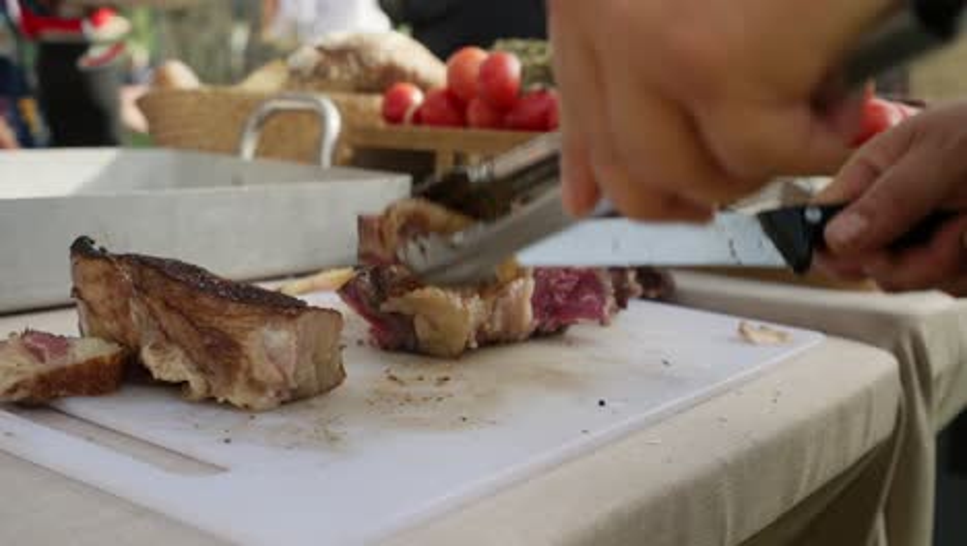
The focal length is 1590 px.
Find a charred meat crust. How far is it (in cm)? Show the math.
Pixel: (207, 327)
Edge pixels: (75, 282), (344, 377)
Size in the image = √((344 - 75)² + (377 - 282)²) = 285 px
Physical size ≈ 14.9 cm
Distance = focal length · physical size / size in the image = 1590 · 14.9 / 285 = 83.1 cm
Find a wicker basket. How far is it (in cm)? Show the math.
Pixel: (232, 114)
Edge pixels: (145, 116), (377, 123)
Size in the image = √((377 - 145)² + (123 - 116)²) = 232 px
Physical size ≈ 20.5 cm
Distance = focal length · physical size / size in the image = 1590 · 20.5 / 232 = 140.5 cm
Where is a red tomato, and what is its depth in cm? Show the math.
Pixel: (501, 79)
Edge pixels: (496, 108), (503, 52)
Size in the image = √((503 - 496)² + (108 - 52)²) = 56 px
Physical size ≈ 4.8 cm
Distance = focal length · physical size / size in the image = 1590 · 4.8 / 56 = 136.3 cm
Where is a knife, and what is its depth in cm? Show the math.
Pixel: (635, 243)
Edge pixels: (399, 255), (953, 214)
Size in the image = √((953 - 399)² + (255 - 214)²) = 556 px
Physical size ≈ 30.8 cm
Distance = focal length · physical size / size in the image = 1590 · 30.8 / 556 = 88.1 cm
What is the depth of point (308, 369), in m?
0.838
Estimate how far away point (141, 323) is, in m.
0.847
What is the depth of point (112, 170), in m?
1.209
